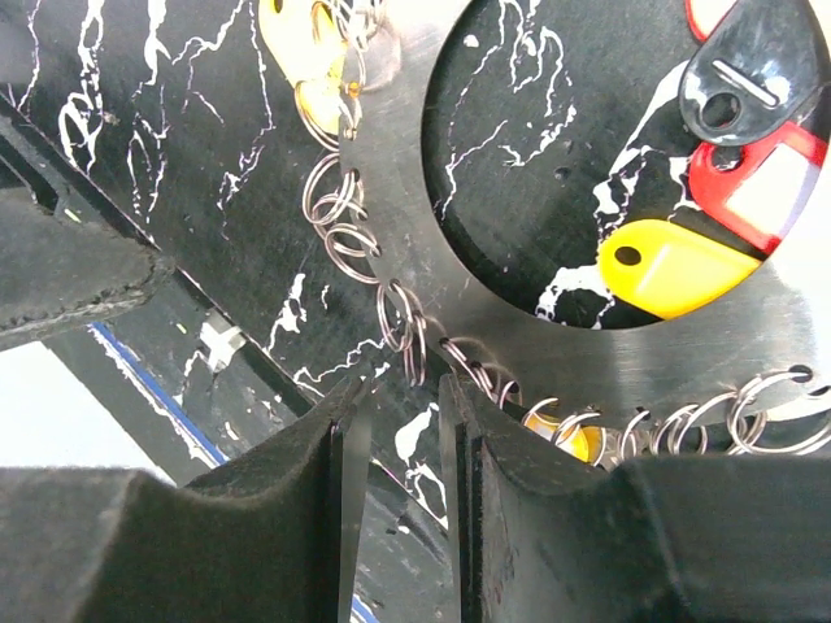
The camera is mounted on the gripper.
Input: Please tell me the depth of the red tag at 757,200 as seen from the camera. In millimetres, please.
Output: About 107 millimetres
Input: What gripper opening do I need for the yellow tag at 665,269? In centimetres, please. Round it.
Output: About 3 centimetres
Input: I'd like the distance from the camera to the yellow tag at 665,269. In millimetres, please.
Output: About 118 millimetres
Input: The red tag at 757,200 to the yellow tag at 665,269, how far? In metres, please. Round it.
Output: About 0.02 metres
